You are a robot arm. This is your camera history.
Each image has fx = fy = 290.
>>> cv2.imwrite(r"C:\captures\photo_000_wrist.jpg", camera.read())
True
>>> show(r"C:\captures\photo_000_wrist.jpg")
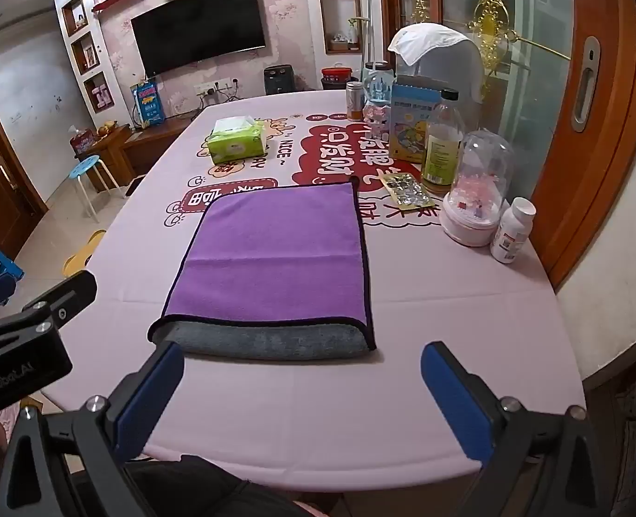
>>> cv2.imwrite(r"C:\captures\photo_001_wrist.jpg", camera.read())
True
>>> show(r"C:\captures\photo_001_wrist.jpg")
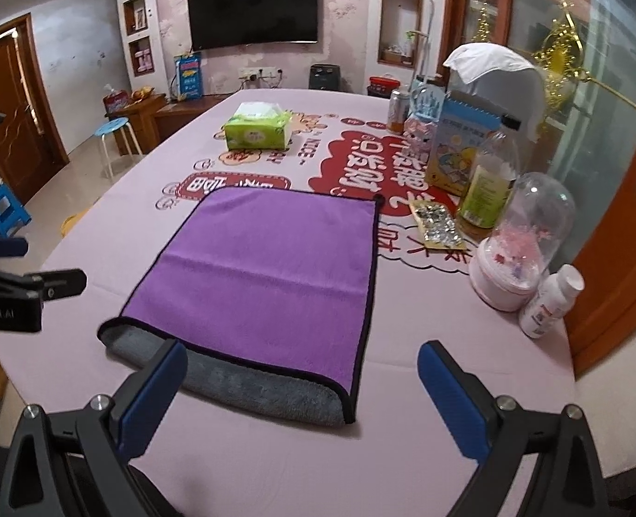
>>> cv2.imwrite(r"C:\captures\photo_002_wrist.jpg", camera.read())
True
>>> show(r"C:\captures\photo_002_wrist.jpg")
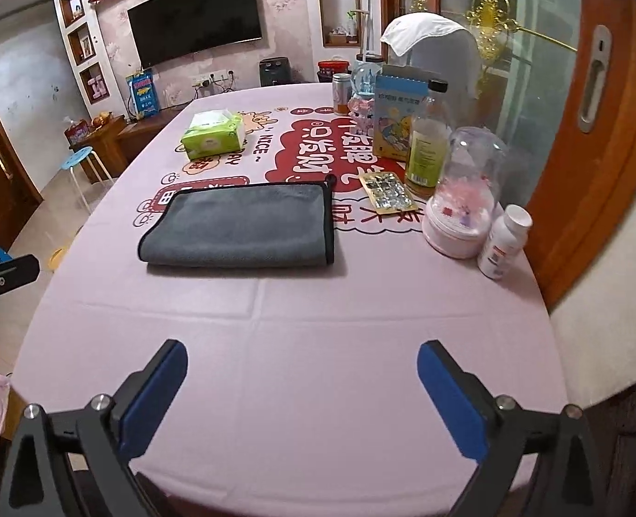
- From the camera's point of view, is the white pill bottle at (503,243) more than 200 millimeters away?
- yep
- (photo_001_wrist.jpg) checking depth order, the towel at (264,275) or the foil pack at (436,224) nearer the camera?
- The towel is the nearer one.
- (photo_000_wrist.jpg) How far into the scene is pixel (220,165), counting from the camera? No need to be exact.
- Roughly 647 millimeters from the viewpoint.
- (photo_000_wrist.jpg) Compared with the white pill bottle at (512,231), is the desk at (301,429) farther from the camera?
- nope
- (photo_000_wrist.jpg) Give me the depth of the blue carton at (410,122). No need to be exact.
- It's roughly 523 millimeters from the lens.
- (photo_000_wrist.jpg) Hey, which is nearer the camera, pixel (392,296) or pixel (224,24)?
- That would be pixel (392,296).
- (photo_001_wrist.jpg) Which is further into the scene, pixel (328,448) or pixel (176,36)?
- Pixel (176,36) is farther.
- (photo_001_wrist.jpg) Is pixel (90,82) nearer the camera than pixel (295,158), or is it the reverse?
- Going with pixel (295,158).
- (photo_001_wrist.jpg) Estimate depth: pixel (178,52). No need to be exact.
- It's 1863 millimeters away.
